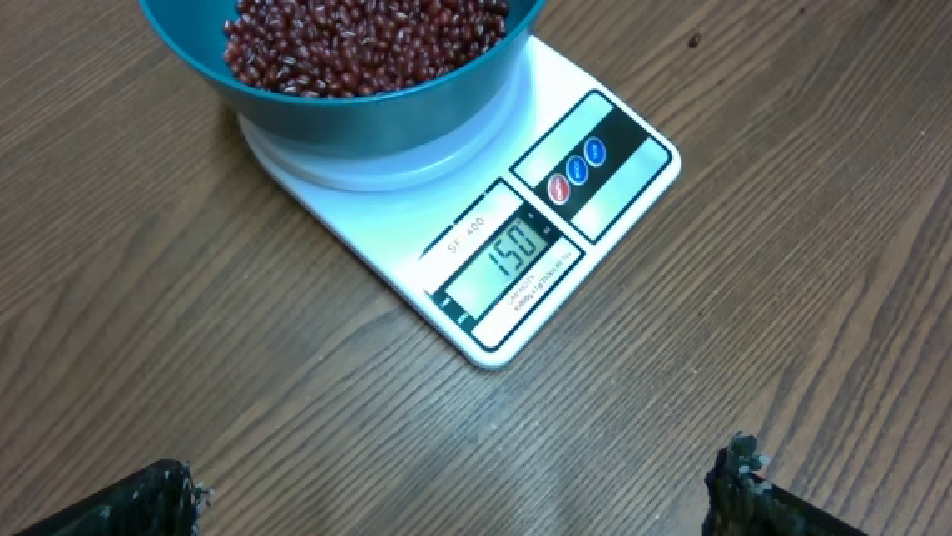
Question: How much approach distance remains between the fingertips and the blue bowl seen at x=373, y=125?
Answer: 0.139 meters

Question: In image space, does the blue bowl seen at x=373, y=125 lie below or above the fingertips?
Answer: above

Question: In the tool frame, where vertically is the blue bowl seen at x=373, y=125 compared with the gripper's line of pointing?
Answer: up: 0.043 meters

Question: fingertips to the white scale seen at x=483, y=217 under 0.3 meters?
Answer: yes

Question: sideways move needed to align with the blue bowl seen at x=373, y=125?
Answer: left: 0.031 meters

